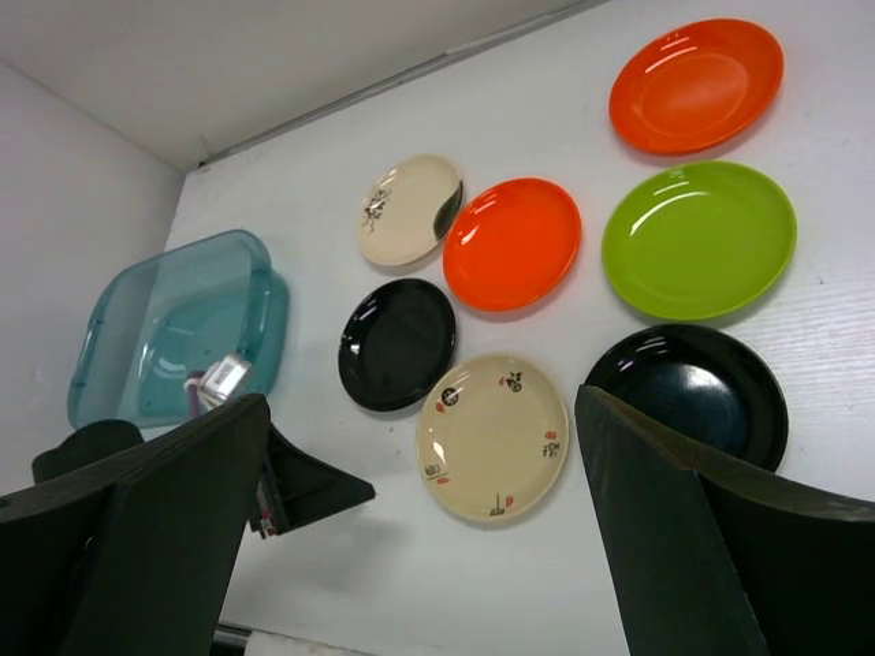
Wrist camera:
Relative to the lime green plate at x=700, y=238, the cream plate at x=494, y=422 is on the left in the image.
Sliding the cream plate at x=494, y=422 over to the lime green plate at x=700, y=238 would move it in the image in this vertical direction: up.
